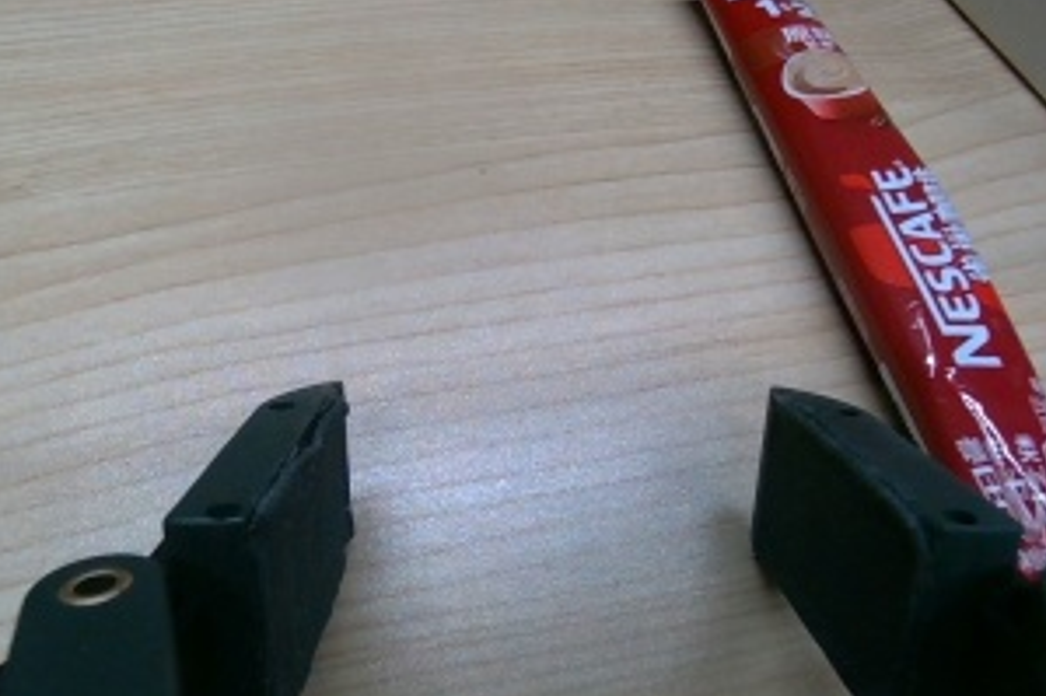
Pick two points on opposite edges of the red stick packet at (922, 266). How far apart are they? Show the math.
Real size ≈ 2.1 cm
Edges: (849, 303), (971, 242)
Size in the image = sqrt((971 - 849)^2 + (303 - 242)^2) = 136 px
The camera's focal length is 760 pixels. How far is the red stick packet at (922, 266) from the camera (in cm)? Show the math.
Distance from the camera = focal length * real size / size in the image = 760 * 2.1 / 136 = 11.7 cm
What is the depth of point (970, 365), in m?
0.11
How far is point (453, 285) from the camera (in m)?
0.13
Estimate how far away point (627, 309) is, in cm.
12.9
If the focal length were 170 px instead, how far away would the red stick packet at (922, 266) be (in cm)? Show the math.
Distance from the camera = focal length * real size / size in the image = 170 * 2.1 / 136 = 2.6 cm
